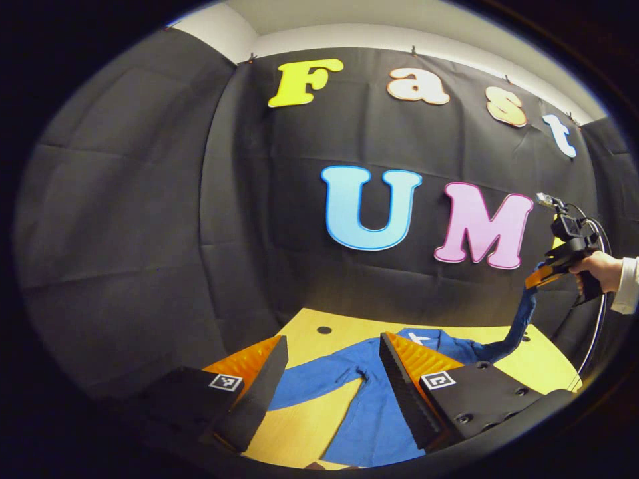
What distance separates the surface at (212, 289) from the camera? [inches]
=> 29.0 in
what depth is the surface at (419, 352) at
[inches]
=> 3.9 in
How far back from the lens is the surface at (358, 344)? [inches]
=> 23.5 in
